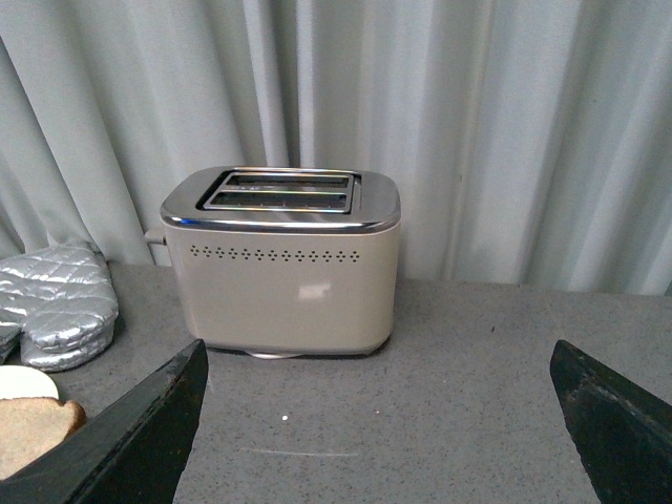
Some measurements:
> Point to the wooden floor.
Not visible.
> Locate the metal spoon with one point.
Metal spoon not visible.
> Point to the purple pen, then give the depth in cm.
No purple pen in this image.
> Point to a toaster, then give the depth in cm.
column 284, row 263, 41 cm
